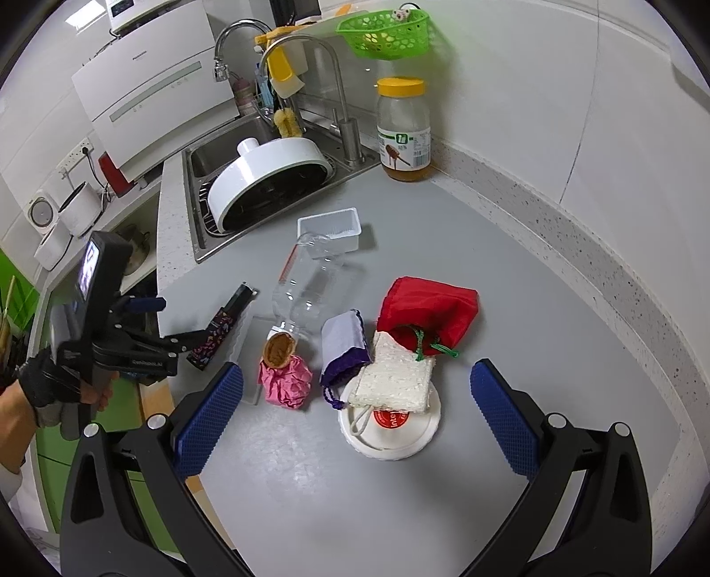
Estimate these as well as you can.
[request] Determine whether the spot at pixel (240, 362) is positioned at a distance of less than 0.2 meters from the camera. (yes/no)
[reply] no
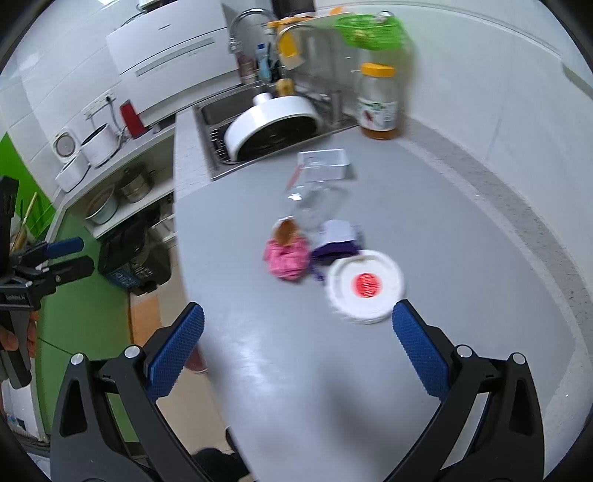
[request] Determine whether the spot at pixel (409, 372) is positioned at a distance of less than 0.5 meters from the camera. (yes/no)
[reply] yes
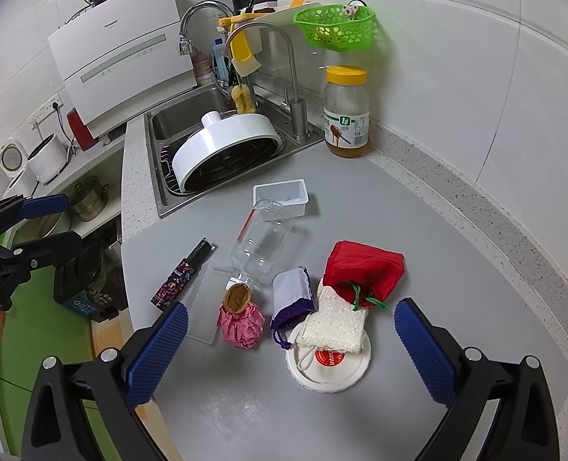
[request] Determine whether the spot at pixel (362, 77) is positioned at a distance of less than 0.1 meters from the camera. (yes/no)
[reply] no
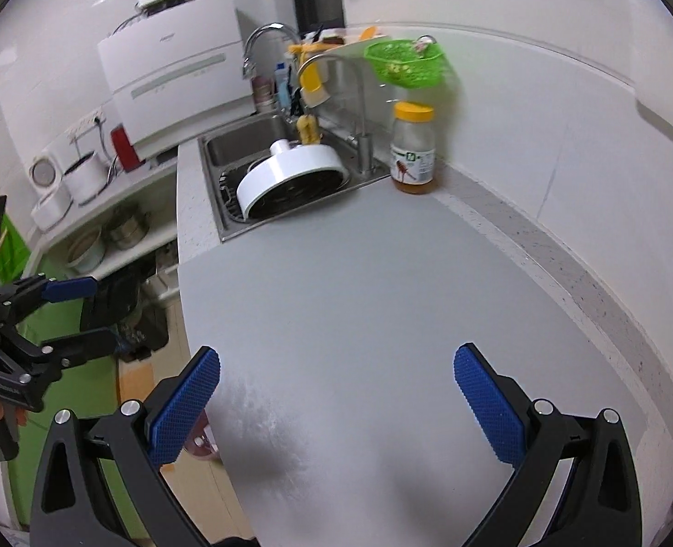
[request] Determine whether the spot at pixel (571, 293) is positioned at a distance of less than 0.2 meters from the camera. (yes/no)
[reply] no
